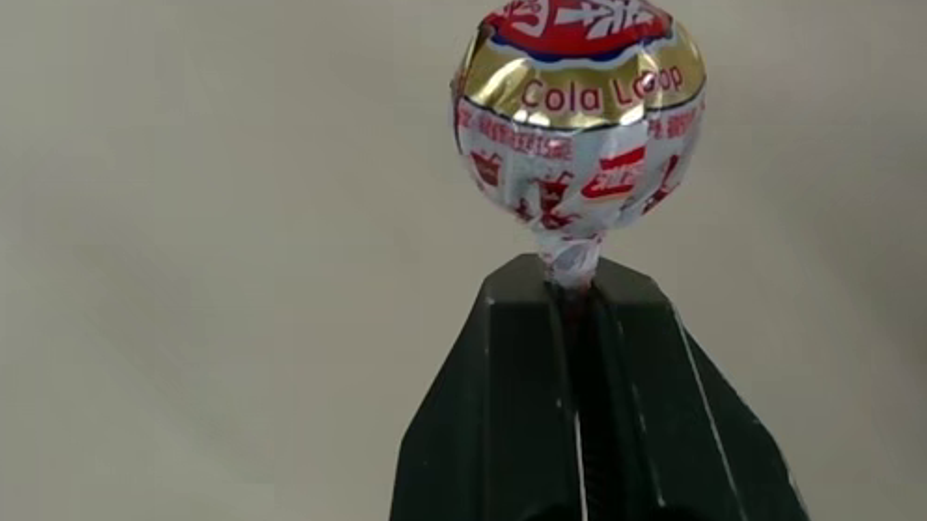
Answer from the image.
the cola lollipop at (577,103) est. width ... 3cm.
